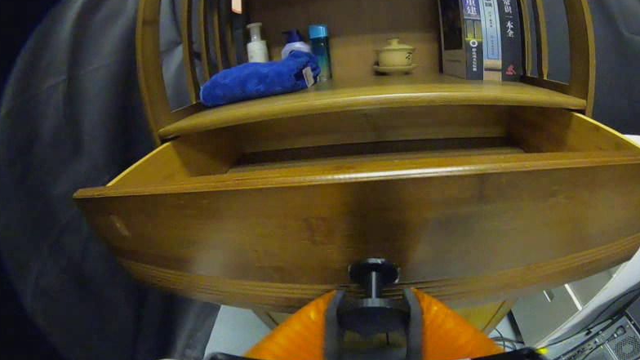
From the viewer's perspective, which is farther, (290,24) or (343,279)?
(290,24)

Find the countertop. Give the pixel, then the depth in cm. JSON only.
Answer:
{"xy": [375, 98], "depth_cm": 25.0}

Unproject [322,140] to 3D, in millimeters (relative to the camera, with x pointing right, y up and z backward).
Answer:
(3, 77, -456)

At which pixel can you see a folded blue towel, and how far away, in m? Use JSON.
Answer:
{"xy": [255, 82], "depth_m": 0.369}

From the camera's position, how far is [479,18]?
288 mm

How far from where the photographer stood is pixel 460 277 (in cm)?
13.5

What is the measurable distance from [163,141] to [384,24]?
51.3cm

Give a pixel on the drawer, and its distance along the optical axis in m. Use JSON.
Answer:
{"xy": [379, 227], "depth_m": 0.126}

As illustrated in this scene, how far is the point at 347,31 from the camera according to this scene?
515 millimetres

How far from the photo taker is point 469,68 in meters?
0.341

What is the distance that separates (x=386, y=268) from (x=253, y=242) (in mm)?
76

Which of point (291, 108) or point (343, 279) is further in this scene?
point (291, 108)

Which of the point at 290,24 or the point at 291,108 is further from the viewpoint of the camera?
the point at 290,24

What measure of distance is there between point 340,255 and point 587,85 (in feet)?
1.108

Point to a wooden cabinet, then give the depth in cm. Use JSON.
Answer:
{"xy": [366, 6], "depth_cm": 47.4}

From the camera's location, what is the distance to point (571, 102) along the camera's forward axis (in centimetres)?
19.1

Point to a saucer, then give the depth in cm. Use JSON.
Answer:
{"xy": [395, 70], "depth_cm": 45.8}

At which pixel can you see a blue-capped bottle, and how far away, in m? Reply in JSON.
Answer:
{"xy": [293, 44], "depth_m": 0.499}

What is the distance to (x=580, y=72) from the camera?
17.1 centimetres

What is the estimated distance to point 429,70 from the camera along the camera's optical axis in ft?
1.729

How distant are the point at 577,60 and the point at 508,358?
0.357 metres

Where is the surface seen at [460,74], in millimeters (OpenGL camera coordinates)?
(227, 211, -377)

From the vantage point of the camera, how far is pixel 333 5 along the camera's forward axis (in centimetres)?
48.4
